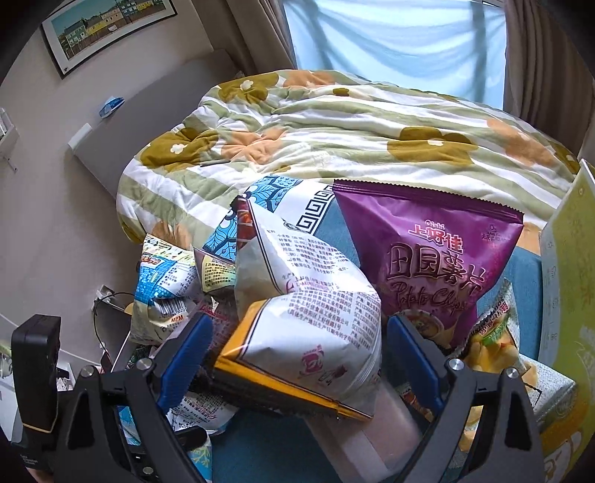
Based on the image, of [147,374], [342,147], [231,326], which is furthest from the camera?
[342,147]

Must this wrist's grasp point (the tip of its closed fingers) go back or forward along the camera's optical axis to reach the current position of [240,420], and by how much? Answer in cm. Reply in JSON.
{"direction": "forward", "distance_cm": 2.5}

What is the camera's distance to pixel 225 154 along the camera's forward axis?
0.70 meters

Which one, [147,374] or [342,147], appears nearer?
[147,374]

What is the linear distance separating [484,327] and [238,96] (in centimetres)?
108.3

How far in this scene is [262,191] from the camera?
0.972 ft

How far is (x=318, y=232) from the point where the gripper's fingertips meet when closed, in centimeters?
12.5

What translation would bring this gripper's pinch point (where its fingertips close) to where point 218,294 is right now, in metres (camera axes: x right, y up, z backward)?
(-0.054, 0.010, -0.013)

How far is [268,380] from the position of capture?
6.5 cm

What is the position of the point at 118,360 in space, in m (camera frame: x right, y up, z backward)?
(-0.212, -0.126, -0.184)

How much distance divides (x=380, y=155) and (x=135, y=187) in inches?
31.03

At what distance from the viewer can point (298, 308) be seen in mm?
76

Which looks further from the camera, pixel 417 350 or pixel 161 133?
pixel 161 133

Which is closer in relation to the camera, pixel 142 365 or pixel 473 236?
pixel 142 365

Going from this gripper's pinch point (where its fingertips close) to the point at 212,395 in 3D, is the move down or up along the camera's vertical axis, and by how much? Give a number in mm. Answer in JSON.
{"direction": "down", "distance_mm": 69}

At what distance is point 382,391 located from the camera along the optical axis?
0.12 m

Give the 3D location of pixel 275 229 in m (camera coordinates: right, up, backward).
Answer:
(-0.011, 0.012, -0.108)

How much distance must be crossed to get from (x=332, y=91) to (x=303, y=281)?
94.0 cm

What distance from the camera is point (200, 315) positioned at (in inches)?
3.89

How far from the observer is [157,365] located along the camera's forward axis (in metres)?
0.07

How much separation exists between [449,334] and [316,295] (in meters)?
0.09

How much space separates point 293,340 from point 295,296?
0.02 metres

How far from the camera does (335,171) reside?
21.46 inches

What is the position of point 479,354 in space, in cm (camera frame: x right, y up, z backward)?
(9.9, -5.5, -8.6)

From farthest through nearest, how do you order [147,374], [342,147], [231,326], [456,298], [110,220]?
1. [110,220]
2. [342,147]
3. [231,326]
4. [456,298]
5. [147,374]

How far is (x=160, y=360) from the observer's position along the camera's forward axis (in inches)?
2.69

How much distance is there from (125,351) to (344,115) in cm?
82.9
